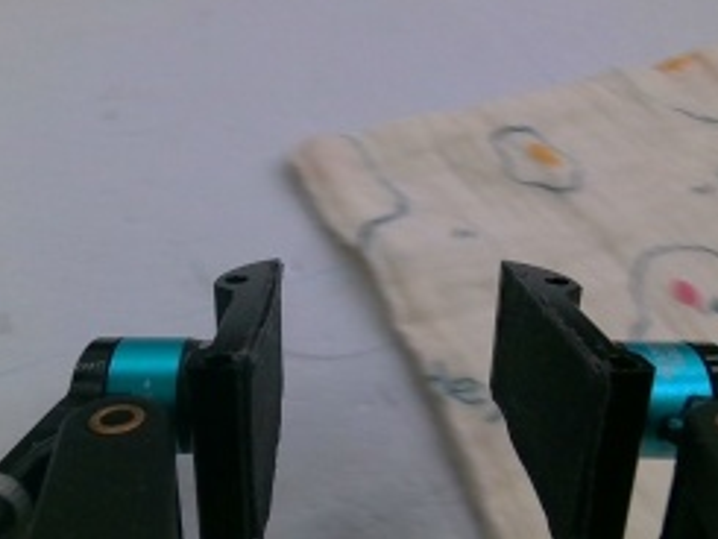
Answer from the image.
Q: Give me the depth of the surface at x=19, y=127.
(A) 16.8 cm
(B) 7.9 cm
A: A
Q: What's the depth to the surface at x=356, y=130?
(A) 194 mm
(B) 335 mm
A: A
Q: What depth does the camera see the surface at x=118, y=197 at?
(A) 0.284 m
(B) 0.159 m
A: B
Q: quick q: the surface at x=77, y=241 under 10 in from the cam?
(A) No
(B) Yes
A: B
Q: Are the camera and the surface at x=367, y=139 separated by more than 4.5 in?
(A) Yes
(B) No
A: A
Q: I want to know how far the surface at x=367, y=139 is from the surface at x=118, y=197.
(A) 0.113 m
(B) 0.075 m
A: B
